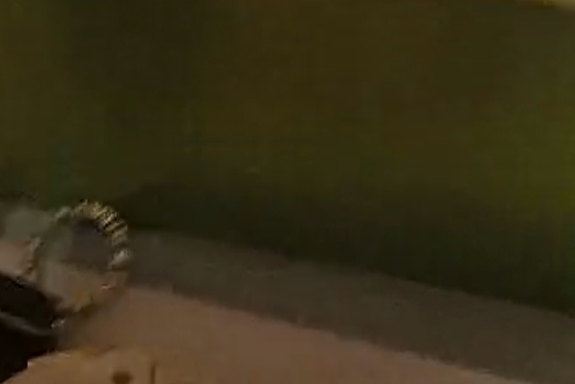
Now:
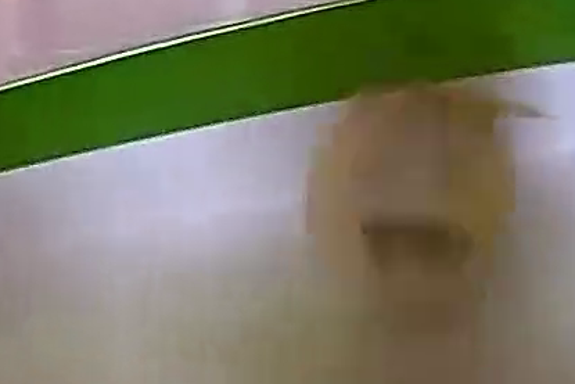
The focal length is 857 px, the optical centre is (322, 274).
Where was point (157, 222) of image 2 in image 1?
out of view
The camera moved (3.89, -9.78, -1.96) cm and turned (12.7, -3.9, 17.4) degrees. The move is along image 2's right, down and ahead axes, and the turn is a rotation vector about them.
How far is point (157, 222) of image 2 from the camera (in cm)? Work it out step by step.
Same point in image 1: out of view, so can't triangulate
Estimated depth ≈ 30.5 cm
